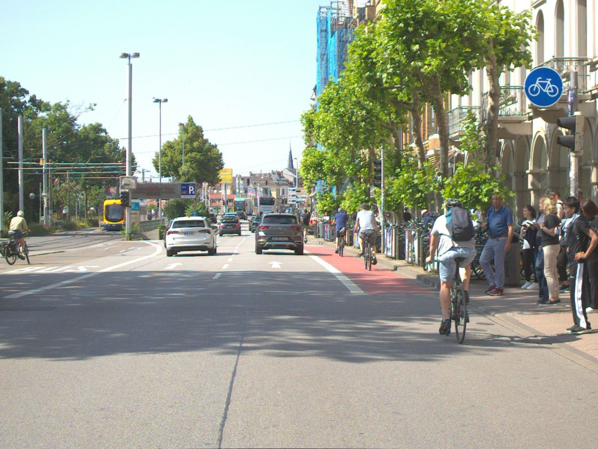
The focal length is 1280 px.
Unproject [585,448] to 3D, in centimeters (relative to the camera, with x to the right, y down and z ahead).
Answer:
(193, 150, 867)

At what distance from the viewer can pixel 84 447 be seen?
826 cm

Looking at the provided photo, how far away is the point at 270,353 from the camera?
1370 cm

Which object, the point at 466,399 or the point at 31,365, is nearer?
the point at 466,399

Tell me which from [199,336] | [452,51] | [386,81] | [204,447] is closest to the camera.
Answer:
[204,447]

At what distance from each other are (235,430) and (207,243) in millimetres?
37644

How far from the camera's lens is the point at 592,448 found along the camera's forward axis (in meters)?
8.65

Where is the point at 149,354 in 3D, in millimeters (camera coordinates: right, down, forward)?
(-1562, 1350, 13368)

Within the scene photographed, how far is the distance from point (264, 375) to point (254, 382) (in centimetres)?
54

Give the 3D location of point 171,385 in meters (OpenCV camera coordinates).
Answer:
(-1.10, 1.38, 11.07)

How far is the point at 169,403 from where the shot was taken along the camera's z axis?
10.00m

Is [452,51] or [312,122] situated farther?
[312,122]

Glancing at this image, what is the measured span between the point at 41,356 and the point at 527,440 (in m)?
6.01

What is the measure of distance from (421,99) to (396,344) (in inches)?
1166

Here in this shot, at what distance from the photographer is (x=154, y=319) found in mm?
17491

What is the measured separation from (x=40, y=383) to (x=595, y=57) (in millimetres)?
25163

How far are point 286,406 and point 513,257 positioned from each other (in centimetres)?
1385

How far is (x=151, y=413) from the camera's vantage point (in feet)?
31.4

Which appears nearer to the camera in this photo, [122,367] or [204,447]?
[204,447]

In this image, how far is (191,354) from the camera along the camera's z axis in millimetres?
13476

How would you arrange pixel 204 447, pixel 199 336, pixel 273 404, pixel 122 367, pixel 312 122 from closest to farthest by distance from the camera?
pixel 204 447 → pixel 273 404 → pixel 122 367 → pixel 199 336 → pixel 312 122

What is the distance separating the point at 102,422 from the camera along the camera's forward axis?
9113mm

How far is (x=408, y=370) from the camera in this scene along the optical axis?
12546 millimetres
